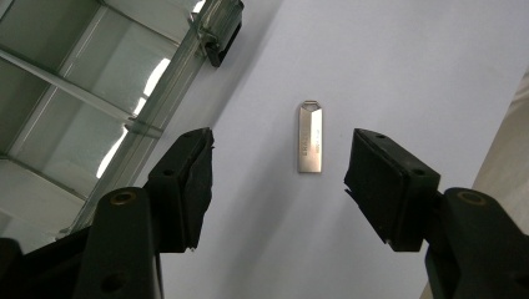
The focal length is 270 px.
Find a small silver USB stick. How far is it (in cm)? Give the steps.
Pixel: (311, 138)
Opposite edges: (310, 101), (310, 172)
Span in pixels = 172 − 101 = 71 px
Real span ≈ 3.9 cm
Distance = focal length × real span ÷ span in pixels = 270 × 3.9 ÷ 71 = 14.8 cm
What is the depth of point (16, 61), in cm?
10.1
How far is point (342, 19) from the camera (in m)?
0.154
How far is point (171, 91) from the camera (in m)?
0.121
